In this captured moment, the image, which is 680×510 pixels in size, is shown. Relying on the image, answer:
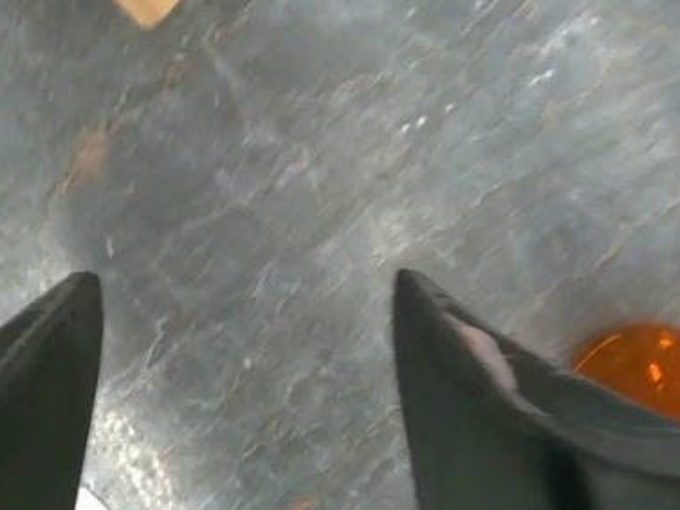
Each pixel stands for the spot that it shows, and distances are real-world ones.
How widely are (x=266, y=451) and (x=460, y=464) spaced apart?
232mm

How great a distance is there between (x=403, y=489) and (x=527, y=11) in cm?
20.9

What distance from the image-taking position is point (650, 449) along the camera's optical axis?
7.4 centimetres

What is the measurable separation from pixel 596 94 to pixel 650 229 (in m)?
0.07

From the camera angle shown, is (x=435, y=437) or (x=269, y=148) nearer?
(x=435, y=437)

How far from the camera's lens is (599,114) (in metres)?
0.35

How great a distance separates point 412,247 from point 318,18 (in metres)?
0.10

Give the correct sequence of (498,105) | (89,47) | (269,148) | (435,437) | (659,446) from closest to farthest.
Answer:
(659,446)
(435,437)
(89,47)
(269,148)
(498,105)

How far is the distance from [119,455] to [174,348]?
47mm

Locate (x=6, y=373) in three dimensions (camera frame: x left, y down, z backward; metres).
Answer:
(0.041, 0.015, -0.092)

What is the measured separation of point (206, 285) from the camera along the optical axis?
1.015 ft

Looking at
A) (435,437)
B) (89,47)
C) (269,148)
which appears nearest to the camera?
(435,437)

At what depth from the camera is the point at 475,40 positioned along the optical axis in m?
0.33

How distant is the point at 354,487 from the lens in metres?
0.34

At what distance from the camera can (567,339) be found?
0.35 m

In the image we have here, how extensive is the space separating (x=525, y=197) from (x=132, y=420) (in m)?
0.19

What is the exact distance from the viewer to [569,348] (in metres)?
0.36

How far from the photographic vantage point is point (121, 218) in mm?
297

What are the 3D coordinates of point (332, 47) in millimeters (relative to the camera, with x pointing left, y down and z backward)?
(3, -84, -312)

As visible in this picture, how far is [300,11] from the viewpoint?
307mm

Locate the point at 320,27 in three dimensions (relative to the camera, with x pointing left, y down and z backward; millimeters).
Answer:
(8, -92, -310)

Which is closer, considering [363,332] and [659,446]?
[659,446]

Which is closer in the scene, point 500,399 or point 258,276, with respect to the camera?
point 500,399
